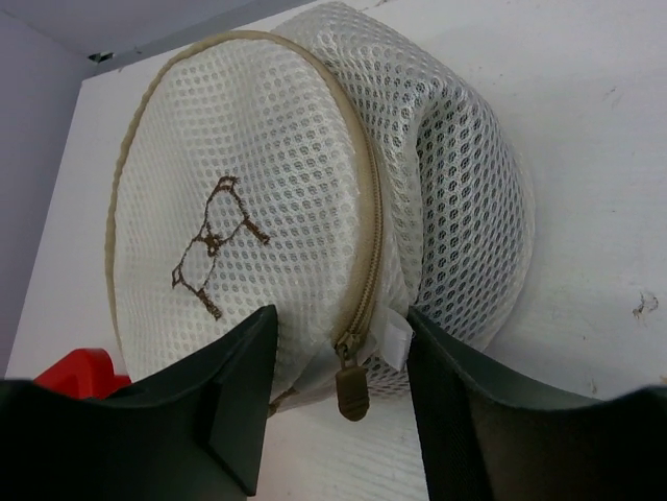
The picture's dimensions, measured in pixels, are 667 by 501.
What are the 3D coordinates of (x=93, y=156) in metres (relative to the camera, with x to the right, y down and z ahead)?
(-0.263, -0.107, 0.429)

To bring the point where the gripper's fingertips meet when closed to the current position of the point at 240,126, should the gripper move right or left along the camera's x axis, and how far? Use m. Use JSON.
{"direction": "left", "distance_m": 0.036}

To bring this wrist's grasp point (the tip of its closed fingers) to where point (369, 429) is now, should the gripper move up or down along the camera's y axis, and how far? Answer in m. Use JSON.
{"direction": "down", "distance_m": 0.066}

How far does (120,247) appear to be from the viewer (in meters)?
0.20

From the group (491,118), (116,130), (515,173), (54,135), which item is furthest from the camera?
(54,135)

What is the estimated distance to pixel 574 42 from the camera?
180 millimetres

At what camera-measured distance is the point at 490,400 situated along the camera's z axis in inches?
2.48

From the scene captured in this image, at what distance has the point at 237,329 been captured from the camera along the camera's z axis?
0.12 m

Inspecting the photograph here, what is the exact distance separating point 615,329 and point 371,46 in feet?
0.44

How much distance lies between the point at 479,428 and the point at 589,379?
11.6 cm

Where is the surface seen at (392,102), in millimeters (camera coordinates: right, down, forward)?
(15, -46, 123)

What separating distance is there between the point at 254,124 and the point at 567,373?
0.493 feet

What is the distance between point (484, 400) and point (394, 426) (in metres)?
0.14

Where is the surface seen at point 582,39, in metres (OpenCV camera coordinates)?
(0.106, -0.096, 0.179)

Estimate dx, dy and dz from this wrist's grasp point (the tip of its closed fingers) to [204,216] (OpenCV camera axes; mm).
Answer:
(-51, -33, 7)

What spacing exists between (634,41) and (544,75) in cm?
3.4

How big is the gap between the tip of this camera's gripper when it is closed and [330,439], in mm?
97

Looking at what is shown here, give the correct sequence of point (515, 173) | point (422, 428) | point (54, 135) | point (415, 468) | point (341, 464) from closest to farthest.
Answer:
point (422, 428) → point (515, 173) → point (415, 468) → point (341, 464) → point (54, 135)

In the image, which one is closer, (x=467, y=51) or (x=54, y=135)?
(x=467, y=51)

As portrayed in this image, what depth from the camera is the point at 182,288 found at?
6.24 inches

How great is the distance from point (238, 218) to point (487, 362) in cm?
9.3

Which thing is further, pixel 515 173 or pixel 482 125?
pixel 515 173

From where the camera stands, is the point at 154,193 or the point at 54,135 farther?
the point at 54,135

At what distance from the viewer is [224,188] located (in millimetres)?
150

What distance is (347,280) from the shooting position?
11.5 cm

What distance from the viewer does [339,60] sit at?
13.4 cm

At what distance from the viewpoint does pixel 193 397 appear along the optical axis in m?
0.07
